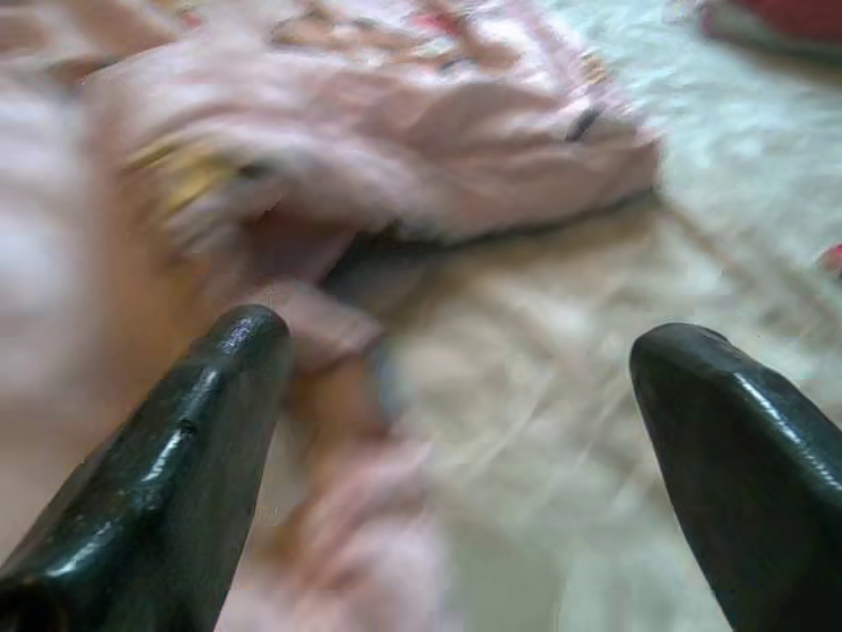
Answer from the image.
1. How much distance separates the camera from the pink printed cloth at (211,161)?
16.7 centimetres
